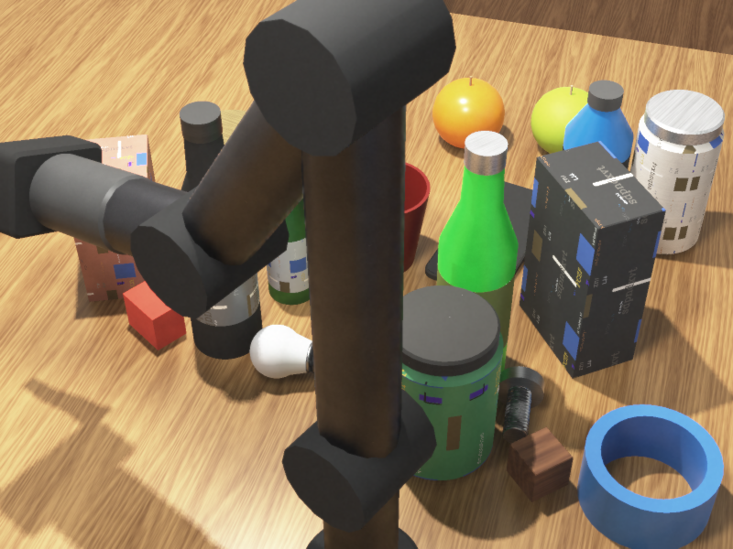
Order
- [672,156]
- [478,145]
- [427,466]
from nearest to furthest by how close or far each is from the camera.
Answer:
[478,145] < [427,466] < [672,156]

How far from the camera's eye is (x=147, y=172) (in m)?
0.958

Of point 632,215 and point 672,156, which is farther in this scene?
point 672,156

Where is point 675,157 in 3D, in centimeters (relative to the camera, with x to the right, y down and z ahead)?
(26.6, -10.0, 97.5)

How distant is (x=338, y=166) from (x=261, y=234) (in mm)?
119

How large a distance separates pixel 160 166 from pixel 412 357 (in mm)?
478

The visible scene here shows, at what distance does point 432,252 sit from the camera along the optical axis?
1.060 m

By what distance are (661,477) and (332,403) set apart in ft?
1.156

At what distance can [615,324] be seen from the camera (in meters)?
0.915

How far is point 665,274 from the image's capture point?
103.6cm

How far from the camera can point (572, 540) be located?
827 mm

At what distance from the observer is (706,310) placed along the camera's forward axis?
3.284 feet

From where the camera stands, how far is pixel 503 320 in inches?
34.93

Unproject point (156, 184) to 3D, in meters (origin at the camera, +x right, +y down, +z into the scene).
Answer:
(-0.131, -0.056, 0.708)

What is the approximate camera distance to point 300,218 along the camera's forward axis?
951 mm

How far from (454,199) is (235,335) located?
29.0 centimetres

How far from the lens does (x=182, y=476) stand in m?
0.872

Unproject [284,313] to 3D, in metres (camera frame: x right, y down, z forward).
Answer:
(-0.072, 0.034, 1.002)

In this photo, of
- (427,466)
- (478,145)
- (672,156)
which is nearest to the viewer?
(478,145)

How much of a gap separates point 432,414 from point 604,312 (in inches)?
7.17

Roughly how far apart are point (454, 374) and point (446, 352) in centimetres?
1.6

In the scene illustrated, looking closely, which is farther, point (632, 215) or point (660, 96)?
point (660, 96)

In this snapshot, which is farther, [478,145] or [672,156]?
[672,156]
